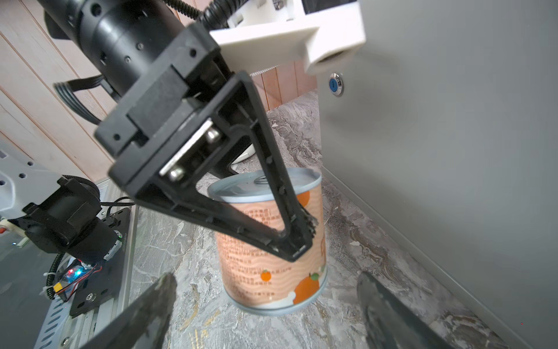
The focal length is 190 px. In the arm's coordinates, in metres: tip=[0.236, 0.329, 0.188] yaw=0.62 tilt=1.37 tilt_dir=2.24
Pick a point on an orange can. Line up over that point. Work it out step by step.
Orange can: at (272, 272)
Where the gripper would land: (269, 293)
Error right in the image ≈ 0.004 m
Error up in the image ≈ 0.007 m
Image right, in the arm's axes = (cos(yaw), sin(yaw)) = (cos(0.62), sin(0.62)) = (0.814, 0.581)
Image up, in the arm's axes = (-sin(yaw), cos(yaw)) = (-0.581, 0.814)
Move = error right · image right + error up · image up = 0.004 · (0.814, 0.581) + 0.007 · (-0.581, 0.814) = (-0.001, 0.008) m
Goal = tip + move = (0.236, 0.329) + (-0.001, 0.008) = (0.235, 0.337) m
Distance to move = √((-0.001)² + 0.008²) = 0.008 m
Lined up already (within 0.02 m)? 0.008 < 0.02, so yes
